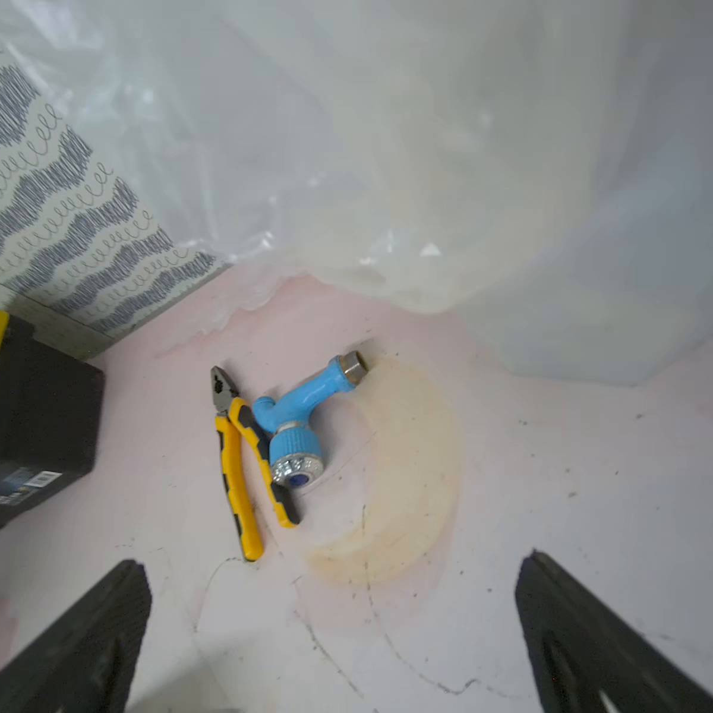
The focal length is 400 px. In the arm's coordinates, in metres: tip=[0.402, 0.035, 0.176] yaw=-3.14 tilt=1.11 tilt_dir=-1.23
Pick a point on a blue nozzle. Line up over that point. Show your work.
Blue nozzle: pixel (294, 425)
Spot straight below the gripper: (503, 597)
Gap right in the picture ≈ -0.121 m
Gap up in the picture ≈ 0.104 m
Picture right, in the arm's axes = (cos(yaw), sin(yaw)) = (cos(-3.14), sin(-3.14)) = (-1.000, -0.002)
Picture up, in the arm's axes = (-sin(yaw), cos(yaw)) = (0.002, -1.000)
Move = gap right * picture right + gap up * picture up = -0.121 * (-1.000, -0.002) + 0.104 * (0.002, -1.000) = (0.121, -0.104) m
Target = tip + move = (0.402, 0.035) + (0.121, -0.104) = (0.523, -0.069) m
Length of the move = sqrt(0.121^2 + (-0.104)^2) = 0.160 m
Lined up before the move (within 0.02 m)? 0.160 >= 0.02, so no
